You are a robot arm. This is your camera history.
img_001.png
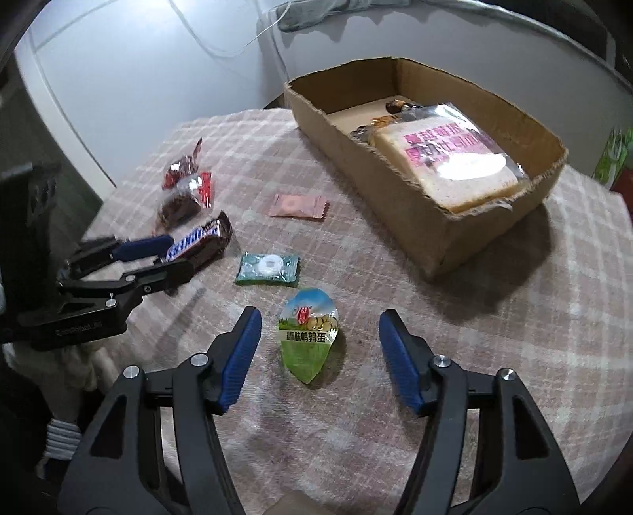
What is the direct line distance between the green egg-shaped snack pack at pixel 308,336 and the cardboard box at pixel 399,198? 86mm
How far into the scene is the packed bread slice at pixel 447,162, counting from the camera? 141mm
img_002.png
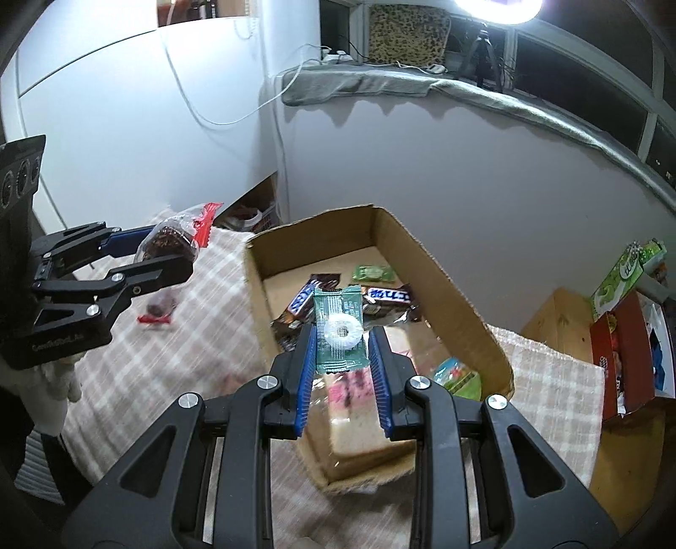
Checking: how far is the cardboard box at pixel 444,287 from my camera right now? 232mm
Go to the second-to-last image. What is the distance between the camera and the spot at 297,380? 124mm
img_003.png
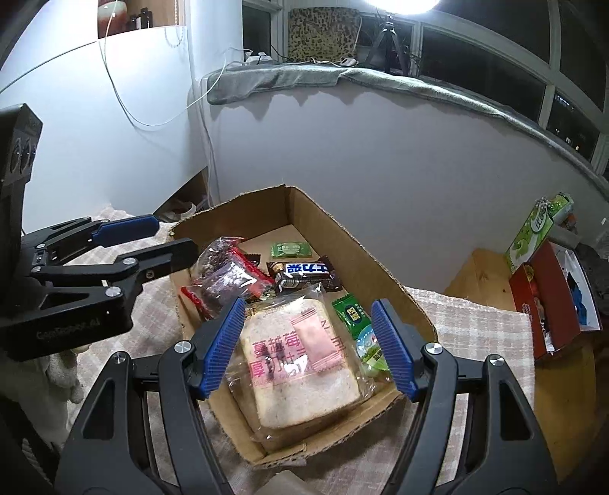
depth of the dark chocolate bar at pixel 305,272 235mm
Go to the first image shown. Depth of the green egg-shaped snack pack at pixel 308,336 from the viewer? 118mm
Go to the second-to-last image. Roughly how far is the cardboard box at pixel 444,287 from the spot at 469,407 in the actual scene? 176mm
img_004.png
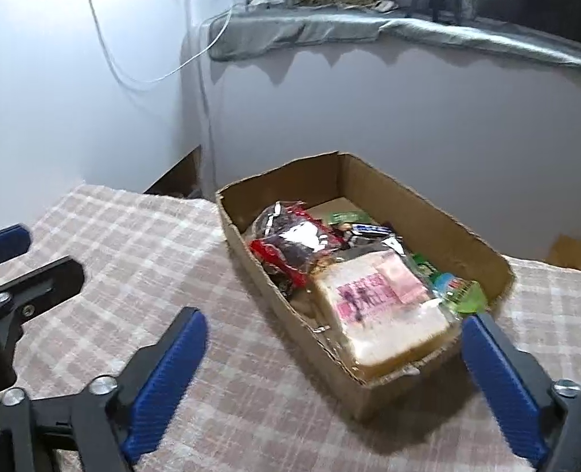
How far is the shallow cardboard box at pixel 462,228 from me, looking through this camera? 291mm
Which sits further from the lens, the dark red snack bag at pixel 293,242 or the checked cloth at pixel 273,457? The dark red snack bag
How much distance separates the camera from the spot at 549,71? 507mm
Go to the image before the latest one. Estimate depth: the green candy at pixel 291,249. 284mm
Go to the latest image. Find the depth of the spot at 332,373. 223mm
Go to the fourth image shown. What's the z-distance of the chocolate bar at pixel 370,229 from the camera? 342mm
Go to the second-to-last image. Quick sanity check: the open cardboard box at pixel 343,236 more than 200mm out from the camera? Yes
